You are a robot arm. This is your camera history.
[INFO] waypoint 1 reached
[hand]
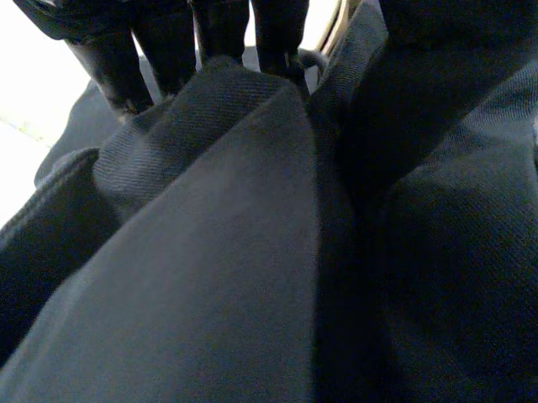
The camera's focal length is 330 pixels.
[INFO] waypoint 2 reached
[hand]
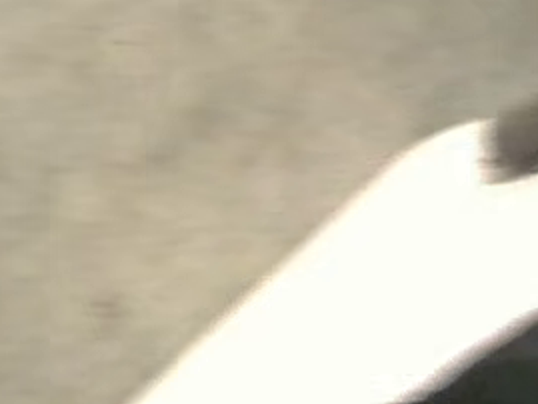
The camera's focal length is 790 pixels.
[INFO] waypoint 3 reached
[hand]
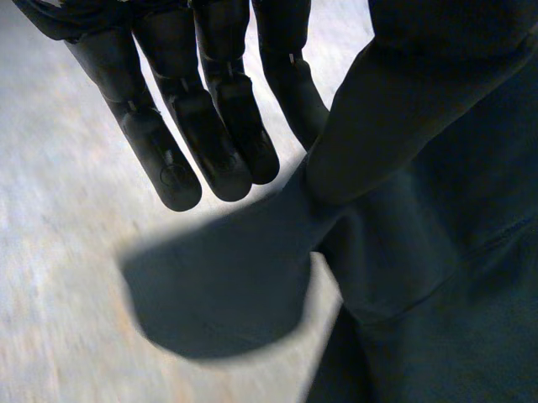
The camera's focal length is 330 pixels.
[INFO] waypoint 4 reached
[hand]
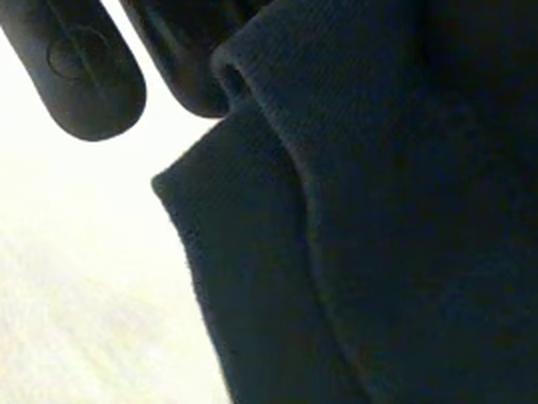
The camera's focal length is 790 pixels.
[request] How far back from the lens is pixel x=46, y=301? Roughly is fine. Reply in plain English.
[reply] I'd estimate 554 mm.
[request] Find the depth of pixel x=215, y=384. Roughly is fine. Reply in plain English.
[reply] 533 mm.
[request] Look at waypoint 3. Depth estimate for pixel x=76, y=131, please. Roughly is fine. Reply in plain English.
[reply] Somewhere near 735 mm.
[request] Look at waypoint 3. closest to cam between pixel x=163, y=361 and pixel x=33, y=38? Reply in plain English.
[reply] It's pixel x=163, y=361.
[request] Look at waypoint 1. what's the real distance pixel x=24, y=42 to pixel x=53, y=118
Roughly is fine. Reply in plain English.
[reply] My estimate is 91 mm.
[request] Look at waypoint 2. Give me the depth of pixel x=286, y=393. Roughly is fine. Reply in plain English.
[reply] 509 mm from the camera.
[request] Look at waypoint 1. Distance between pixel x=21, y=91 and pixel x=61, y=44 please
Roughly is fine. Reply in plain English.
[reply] About 77 mm, straight-line.
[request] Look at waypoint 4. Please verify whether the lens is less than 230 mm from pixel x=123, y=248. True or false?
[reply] False
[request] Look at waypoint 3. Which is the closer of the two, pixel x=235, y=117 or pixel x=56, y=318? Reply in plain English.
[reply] Pixel x=235, y=117 is closer.
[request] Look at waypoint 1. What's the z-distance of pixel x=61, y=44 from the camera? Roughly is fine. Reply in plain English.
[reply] Roughly 407 mm from the viewpoint.
